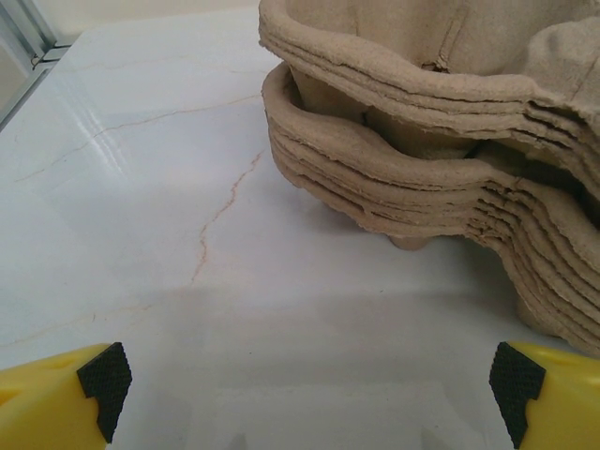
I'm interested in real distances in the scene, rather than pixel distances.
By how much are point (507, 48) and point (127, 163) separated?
8.57 inches

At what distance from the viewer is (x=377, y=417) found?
0.437ft

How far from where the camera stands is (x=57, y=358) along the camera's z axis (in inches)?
3.26

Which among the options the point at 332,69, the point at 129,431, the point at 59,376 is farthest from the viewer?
the point at 129,431

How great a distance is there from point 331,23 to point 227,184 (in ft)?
0.352

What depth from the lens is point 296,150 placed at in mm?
134

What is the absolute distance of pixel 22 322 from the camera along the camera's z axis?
173 millimetres

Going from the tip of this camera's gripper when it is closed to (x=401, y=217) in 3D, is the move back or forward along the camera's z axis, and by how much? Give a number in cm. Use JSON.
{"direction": "forward", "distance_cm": 3.1}

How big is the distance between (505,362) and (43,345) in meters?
0.183

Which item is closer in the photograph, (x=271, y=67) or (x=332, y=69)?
(x=332, y=69)

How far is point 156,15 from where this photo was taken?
1.300 feet

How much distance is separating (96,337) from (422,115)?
0.531ft

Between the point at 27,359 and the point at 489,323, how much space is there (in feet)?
0.653

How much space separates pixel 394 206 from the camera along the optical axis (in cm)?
12.2

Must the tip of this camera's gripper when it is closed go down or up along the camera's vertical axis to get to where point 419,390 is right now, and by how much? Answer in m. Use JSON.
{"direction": "down", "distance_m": 0.027}

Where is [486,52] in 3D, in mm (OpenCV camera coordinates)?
(76, -70, 149)

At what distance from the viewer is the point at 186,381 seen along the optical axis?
14.8cm

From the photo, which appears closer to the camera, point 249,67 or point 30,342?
point 30,342

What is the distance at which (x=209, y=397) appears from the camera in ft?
0.471

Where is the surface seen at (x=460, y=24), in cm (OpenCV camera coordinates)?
(6.7, -8.3, 15.2)

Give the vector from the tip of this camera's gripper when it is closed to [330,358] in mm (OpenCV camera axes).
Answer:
(10, 19, 55)

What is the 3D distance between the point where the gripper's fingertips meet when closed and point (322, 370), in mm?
57

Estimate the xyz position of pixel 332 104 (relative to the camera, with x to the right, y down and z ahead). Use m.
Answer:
(0.011, -0.041, 0.124)

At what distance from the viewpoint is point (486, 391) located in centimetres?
13.5

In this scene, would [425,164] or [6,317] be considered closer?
[425,164]

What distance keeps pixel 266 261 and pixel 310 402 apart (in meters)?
0.068

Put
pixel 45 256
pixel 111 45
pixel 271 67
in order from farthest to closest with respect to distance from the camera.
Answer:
pixel 111 45 → pixel 271 67 → pixel 45 256
